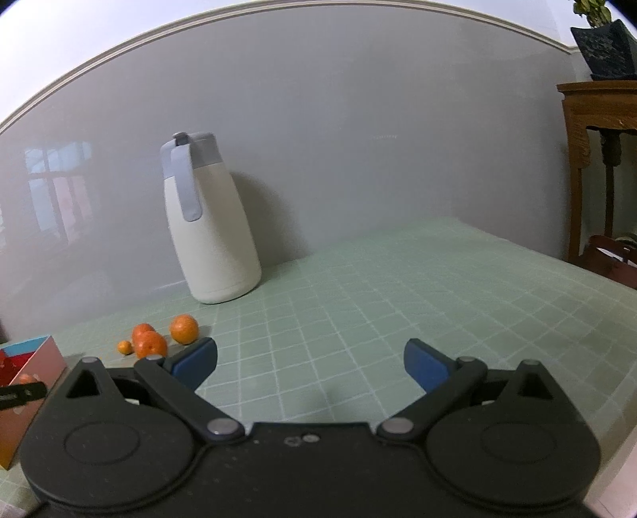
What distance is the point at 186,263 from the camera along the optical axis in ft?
1.412

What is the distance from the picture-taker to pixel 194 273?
432mm

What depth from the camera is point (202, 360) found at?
0.368ft

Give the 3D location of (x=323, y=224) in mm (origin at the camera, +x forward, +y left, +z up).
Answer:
(566, -24, 92)

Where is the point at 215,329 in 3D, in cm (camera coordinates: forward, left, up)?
(37.3, 12.6, -7.6)

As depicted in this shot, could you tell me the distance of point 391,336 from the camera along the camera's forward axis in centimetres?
28.2

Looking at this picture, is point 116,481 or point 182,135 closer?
point 116,481

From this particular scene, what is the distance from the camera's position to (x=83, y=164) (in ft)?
1.436

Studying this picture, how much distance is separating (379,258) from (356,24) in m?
0.489

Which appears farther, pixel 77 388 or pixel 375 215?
pixel 375 215

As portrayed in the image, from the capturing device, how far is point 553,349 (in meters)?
0.187

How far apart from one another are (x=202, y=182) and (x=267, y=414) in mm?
313

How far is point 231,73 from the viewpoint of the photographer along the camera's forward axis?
1.467ft

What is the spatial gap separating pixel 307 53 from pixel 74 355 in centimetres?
68.6

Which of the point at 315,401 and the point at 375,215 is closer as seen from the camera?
the point at 315,401

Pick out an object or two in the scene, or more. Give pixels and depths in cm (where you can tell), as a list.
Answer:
- tangerines (159, 336): 31.4 cm
- wooden stand (578, 143)
- jug (211, 227): 40.4 cm
- green gridded mat (378, 287): 38.7 cm

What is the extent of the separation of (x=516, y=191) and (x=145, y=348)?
0.867 m

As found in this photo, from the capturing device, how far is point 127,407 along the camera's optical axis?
56 mm
